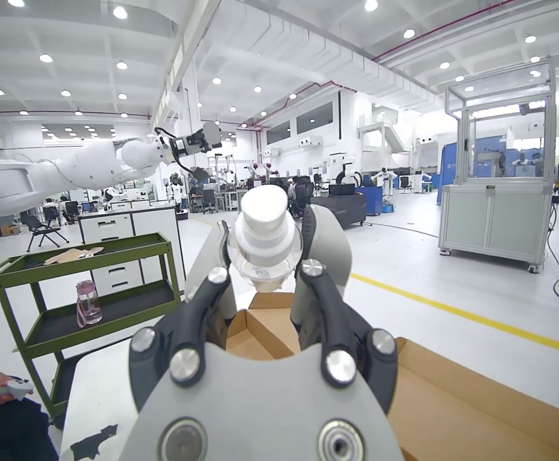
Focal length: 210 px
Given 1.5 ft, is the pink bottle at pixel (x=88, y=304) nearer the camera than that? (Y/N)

N

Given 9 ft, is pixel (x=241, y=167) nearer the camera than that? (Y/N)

N

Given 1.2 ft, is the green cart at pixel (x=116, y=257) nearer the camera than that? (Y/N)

N

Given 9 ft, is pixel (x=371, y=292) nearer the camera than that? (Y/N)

Y

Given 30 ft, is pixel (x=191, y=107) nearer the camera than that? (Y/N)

Y

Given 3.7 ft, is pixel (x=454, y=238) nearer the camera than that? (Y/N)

N

